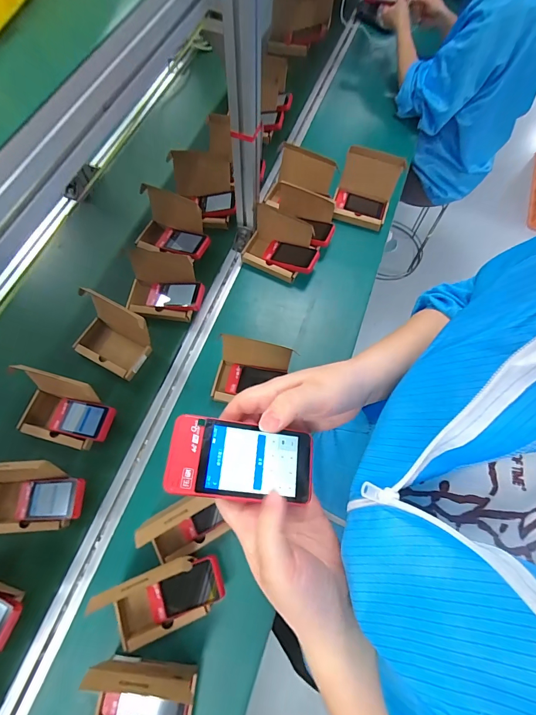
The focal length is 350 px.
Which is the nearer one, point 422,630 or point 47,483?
point 422,630

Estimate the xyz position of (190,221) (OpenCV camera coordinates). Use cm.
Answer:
(-19.2, -33.5, 85.4)

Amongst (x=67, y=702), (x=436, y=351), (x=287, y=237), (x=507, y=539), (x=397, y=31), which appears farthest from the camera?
(x=397, y=31)

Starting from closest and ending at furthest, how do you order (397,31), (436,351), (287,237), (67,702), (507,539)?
(507,539), (436,351), (67,702), (287,237), (397,31)

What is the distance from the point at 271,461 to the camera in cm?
29.2

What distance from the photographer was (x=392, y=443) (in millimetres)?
273

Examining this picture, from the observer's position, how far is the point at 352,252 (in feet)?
2.709

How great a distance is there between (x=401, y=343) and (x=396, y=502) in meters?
0.179

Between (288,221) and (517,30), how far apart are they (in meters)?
0.650

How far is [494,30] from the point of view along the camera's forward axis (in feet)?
2.567

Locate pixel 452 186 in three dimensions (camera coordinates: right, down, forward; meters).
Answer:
(0.614, -0.567, 1.152)

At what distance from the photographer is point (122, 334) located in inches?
30.14

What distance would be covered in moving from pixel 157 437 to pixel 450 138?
44.55 inches

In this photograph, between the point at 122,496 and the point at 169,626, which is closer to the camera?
the point at 169,626

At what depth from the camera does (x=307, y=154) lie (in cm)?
86.3

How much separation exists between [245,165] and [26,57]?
532 millimetres

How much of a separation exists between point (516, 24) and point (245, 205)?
27.69 inches

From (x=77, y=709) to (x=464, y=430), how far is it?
710 millimetres

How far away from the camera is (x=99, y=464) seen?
0.666 metres

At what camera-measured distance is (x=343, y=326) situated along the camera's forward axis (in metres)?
0.764

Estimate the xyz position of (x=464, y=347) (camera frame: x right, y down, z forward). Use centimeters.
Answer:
(14.3, -0.7, 25.2)

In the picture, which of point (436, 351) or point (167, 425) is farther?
point (167, 425)

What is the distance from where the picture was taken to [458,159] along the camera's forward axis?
3.477ft
